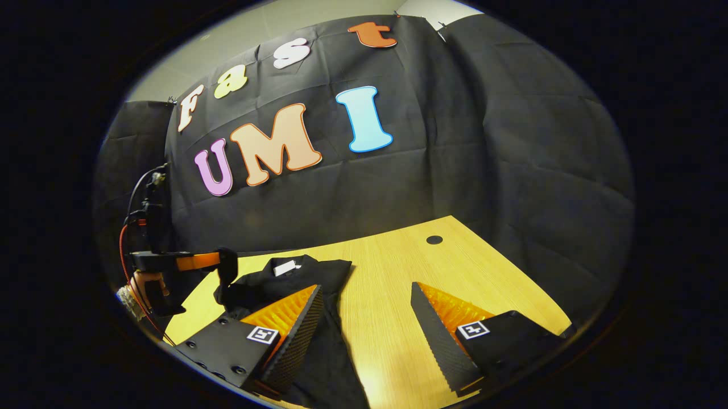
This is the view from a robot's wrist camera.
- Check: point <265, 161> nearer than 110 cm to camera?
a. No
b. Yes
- b.
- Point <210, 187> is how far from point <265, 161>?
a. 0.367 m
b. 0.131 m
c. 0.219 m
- a.
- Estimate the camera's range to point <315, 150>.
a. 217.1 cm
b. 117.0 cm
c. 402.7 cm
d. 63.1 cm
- d.
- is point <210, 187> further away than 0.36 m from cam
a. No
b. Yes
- b.
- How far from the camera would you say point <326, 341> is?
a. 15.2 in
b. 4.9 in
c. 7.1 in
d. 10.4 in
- d.
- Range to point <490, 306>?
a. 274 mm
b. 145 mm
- a.
